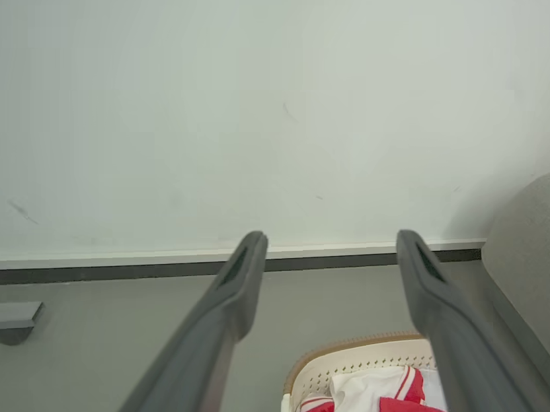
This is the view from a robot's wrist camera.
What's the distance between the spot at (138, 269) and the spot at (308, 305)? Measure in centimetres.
Approximately 37.2 centimetres.

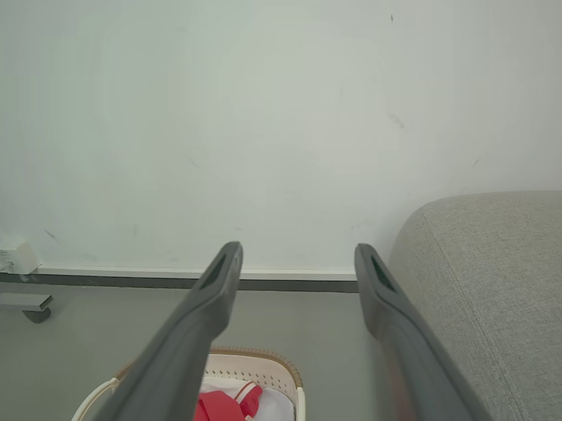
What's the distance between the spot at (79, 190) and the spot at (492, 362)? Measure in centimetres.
Approximately 87.3 centimetres.

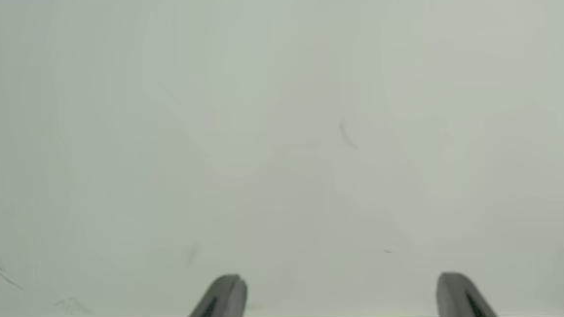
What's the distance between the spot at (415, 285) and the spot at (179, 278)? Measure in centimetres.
Approximately 35.4 centimetres.

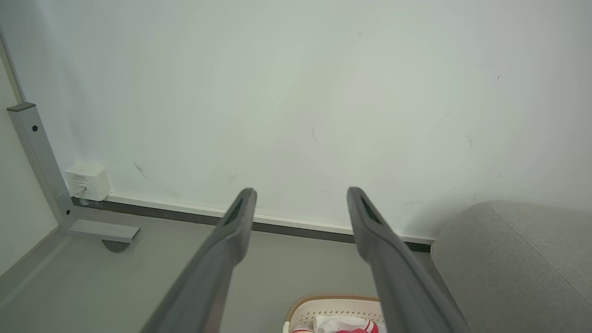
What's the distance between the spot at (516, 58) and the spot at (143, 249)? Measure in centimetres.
Approximately 108.2 centimetres.

